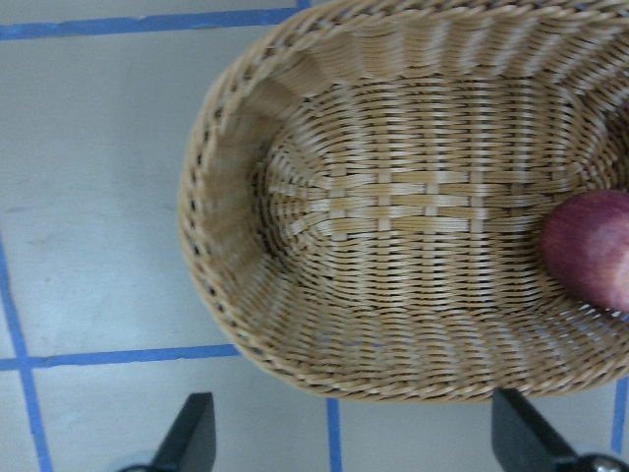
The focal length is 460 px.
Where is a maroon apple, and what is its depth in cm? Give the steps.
Position in the image: (586, 230)
Edge pixels: (584, 193), (584, 299)
Span in pixels = 299 - 193 = 106 px
Actual span: about 7.0 cm
Depth = focal length * actual span / span in pixels = 460 * 7.0 / 106 = 30.4 cm
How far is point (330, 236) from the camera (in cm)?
32.7
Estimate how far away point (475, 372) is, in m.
0.305
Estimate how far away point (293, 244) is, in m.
0.327
